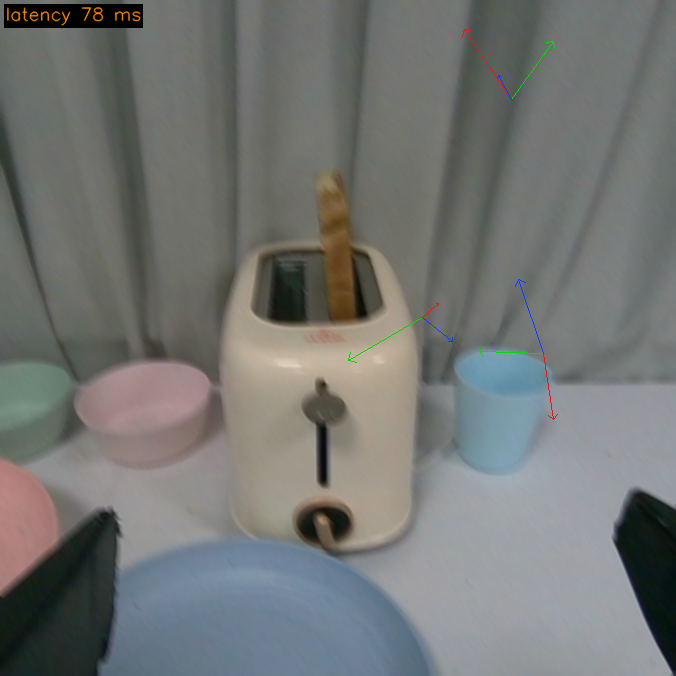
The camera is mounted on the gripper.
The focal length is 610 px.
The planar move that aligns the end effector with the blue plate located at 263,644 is 27mm to the left and 253mm down.
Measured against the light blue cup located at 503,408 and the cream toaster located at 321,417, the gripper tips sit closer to the cream toaster.
